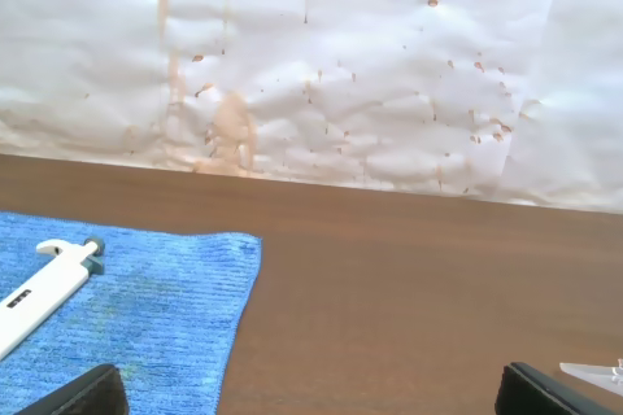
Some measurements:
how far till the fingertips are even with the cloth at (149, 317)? 199 millimeters along the approach axis.
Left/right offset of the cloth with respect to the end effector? Close to 137 millimeters to the left.
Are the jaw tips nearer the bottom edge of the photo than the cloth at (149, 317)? Yes.
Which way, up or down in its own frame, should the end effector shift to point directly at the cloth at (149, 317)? You'd move down.
